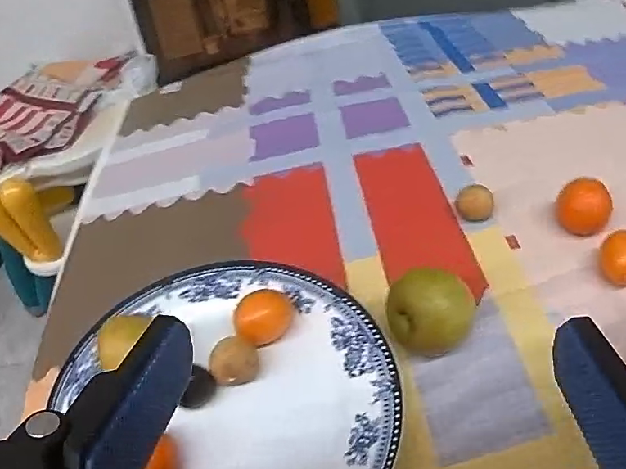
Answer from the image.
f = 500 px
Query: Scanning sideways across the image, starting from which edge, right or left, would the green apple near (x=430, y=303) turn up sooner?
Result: right
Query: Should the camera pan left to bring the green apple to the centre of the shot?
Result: no
